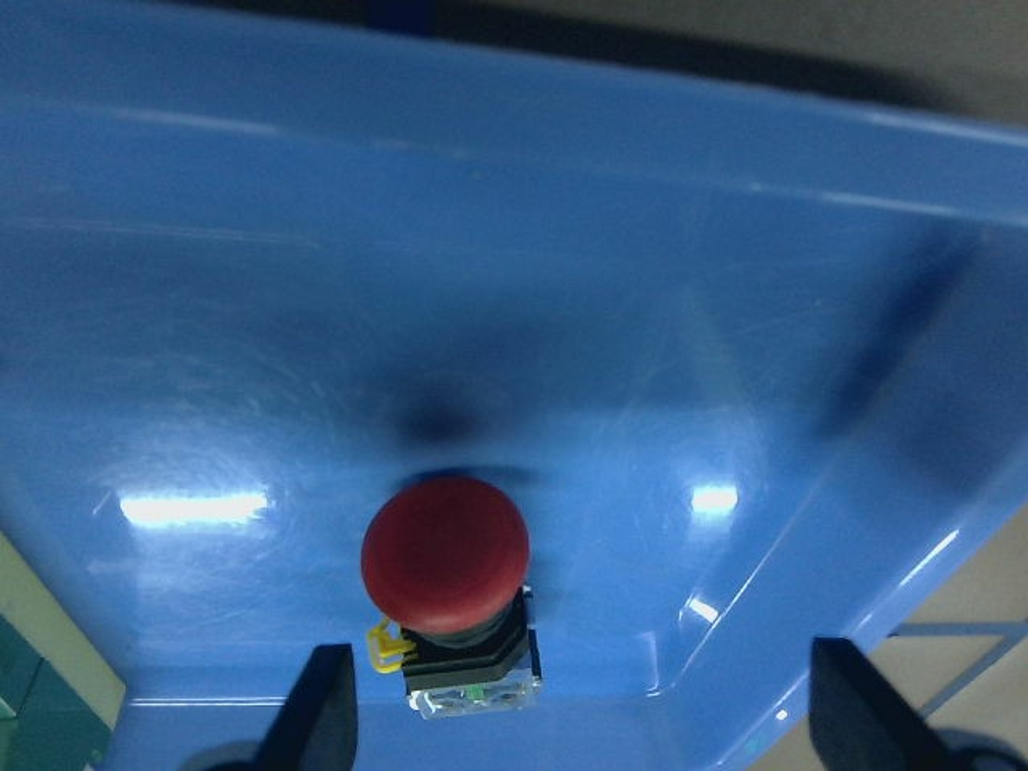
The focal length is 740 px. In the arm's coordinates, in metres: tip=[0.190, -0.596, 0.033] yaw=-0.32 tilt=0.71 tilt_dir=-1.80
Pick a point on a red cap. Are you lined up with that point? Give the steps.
Red cap: pixel (444, 554)
Spot straight below the gripper: (554, 503)
Error right in the picture: about -0.026 m
Error up in the picture: about 0.019 m (as if seen from straight overhead; perspective puts the point's pixel below the landing spot)
Picture right, in the arm's axes = (cos(yaw), sin(yaw)) = (cos(-0.32), sin(-0.32)) = (0.949, -0.315)
Picture up, in the arm's axes = (-sin(yaw), cos(yaw)) = (0.315, 0.949)
Move = error right * picture right + error up * picture up = -0.026 * (0.949, -0.315) + 0.019 * (0.315, 0.949) = (-0.019, 0.026) m
Goal = tip + move = (0.190, -0.596) + (-0.019, 0.026) = (0.171, -0.570) m
Length of the move = sqrt((-0.019)^2 + 0.026^2) = 0.032 m
Lined up (within 0.02 m)? 0.032 >= 0.02, so no
